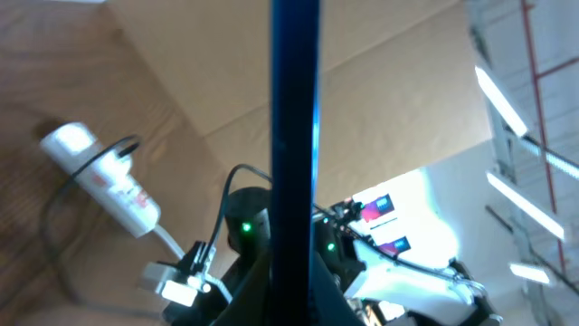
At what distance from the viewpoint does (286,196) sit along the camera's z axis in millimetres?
61

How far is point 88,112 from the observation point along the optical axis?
1.712 feet

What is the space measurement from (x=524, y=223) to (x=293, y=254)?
4.448 m

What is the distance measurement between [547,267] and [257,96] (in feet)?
14.801

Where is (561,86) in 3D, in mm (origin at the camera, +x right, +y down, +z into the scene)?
(2581, -737, 2784)

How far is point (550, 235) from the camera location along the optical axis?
11.512 feet

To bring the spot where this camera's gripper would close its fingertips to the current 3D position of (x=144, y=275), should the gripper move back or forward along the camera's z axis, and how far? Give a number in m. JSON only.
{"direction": "forward", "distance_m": 0.163}

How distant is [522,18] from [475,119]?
2.554 m

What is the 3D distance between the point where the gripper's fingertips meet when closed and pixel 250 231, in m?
0.223

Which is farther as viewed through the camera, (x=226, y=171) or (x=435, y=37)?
(x=226, y=171)

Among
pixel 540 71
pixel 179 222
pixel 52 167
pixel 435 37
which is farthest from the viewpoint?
pixel 540 71

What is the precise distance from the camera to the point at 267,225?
12.52 inches

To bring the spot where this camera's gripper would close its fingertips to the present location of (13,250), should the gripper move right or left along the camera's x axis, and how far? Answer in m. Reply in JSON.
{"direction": "left", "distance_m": 0.314}

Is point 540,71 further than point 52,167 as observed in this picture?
Yes

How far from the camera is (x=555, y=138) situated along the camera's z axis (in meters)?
2.996

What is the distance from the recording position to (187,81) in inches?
32.07

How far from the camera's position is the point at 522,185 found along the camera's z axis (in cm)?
339.6

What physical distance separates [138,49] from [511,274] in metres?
5.193

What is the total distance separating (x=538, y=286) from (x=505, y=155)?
1994 millimetres

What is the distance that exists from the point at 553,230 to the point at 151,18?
12.727 ft

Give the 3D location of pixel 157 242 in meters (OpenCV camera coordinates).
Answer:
(-0.244, 0.144, 0.535)

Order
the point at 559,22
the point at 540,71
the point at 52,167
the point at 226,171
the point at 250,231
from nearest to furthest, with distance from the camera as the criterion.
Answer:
the point at 250,231
the point at 52,167
the point at 226,171
the point at 559,22
the point at 540,71

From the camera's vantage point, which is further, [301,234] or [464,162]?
[464,162]

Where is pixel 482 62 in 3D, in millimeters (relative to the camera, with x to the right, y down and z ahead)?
(1792, -952, 2731)

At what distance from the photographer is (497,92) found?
9.169ft

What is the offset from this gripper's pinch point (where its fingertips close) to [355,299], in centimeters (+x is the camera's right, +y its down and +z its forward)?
(7.9, 13.0, 25.9)

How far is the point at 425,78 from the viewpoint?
790 mm
